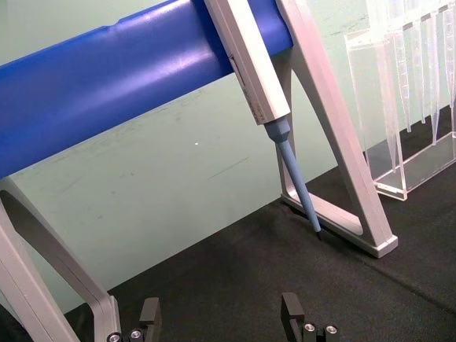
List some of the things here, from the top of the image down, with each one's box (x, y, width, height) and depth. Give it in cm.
1. white pipette: [405, 0, 22, 124], 40.7 cm
2. white pipette: [425, 0, 14, 145], 34.4 cm
3. white pipette: [387, 0, 24, 132], 30.8 cm
4. white pipette: [366, 0, 33, 171], 31.1 cm
5. white pipette: [204, 0, 118, 238], 21.7 cm

